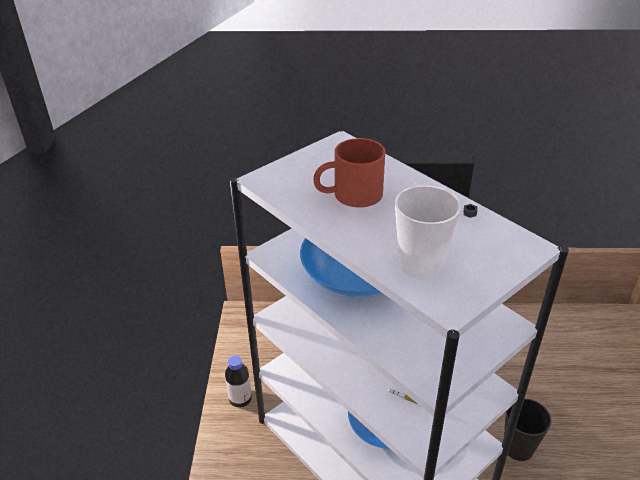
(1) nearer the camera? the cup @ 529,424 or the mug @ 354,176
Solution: the mug
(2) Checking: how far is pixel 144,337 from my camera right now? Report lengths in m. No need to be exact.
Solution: 2.8 m
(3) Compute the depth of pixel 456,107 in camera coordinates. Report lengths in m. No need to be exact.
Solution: 4.3 m
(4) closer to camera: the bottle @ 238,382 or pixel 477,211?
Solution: pixel 477,211
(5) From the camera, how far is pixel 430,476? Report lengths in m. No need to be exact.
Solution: 1.0 m
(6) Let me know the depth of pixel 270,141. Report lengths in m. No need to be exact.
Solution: 4.0 m
